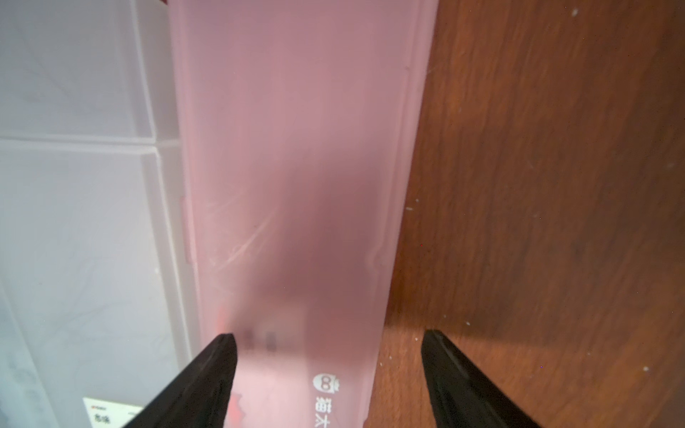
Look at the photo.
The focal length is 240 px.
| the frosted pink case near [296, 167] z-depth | 0.085 m. |
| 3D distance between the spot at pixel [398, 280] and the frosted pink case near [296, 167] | 0.061 m. |
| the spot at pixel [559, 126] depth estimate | 0.083 m. |
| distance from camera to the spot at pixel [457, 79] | 0.081 m. |
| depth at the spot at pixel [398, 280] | 0.102 m. |
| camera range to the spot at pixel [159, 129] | 0.085 m. |
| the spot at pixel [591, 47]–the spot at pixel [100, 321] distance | 0.213 m. |
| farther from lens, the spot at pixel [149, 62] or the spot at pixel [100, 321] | The spot at pixel [100, 321]. |
